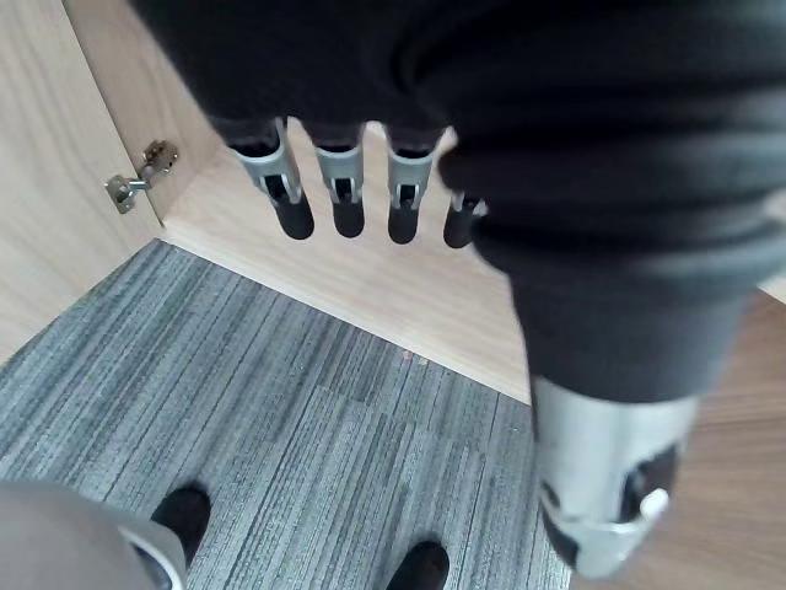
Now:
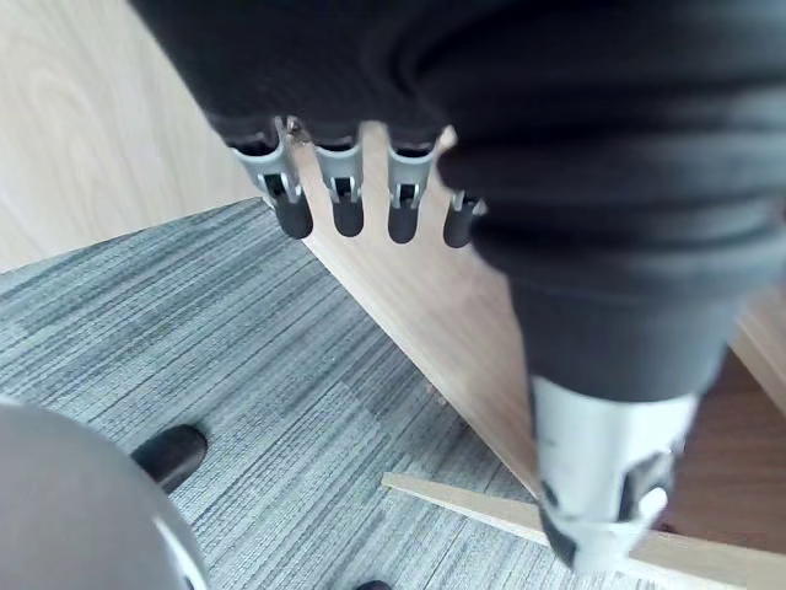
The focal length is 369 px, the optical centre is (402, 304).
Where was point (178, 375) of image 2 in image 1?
[154, 448]
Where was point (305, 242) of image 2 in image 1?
[224, 266]
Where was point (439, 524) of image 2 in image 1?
[461, 472]
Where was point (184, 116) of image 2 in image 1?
[9, 203]
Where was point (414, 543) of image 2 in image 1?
[445, 498]
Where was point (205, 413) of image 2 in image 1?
[197, 472]
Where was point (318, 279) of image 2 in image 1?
[254, 297]
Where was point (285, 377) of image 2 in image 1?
[261, 405]
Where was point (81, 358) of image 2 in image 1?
[50, 473]
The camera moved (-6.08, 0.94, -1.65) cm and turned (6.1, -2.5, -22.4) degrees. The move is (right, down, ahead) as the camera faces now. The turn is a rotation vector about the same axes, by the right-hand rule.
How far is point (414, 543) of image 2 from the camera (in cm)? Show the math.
In image 1: (445, 498)
Lens distortion: small
Without the rotation = (445, 498) rotated by (-6.1, 2.5, 22.4) degrees = (374, 556)
Shift in x = 374 − 414 = -40 px
Pixels from centre = 374 − 402 = -28 px
Depth = (focal length × move right − pixels from centre × move ahead) ÷ shift = (369 × (-6.08) − (-28) × (-1.65)) ÷ (-40) = (-2243.52 − 46.2) ÷ (-40) = -2289.72 ÷ (-40) = 57.2 cm
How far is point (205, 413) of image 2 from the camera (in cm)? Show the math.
In image 1: (197, 472)
Lens distortion: small
Without the rotation = (197, 472) rotated by (-6.1, 2.5, 22.4) degrees = (153, 424)
Shift in x = 153 − 205 = -52 px
Pixels from centre = 153 − 402 = -249 px
Depth = (focal length × move right − pixels from centre × move ahead) ÷ shift = (369 × (-6.08) − (-249) × (-1.65)) ÷ (-52) = (-2243.52 − 410.85) ÷ (-52) = -2654.37 ÷ (-52) = 51.0 cm
